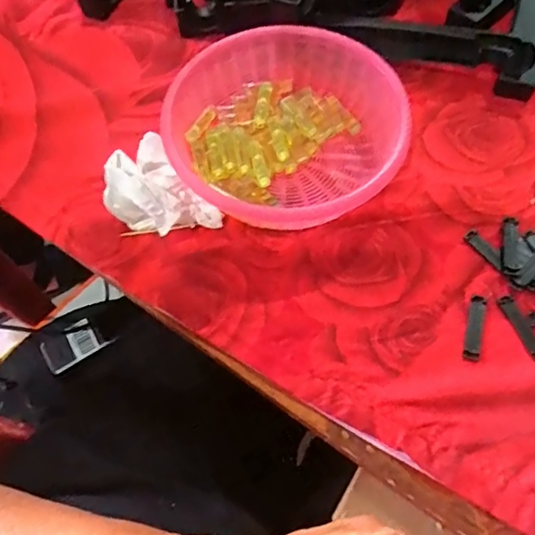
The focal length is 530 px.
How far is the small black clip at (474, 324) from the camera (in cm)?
34.8
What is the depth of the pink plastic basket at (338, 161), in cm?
39.6
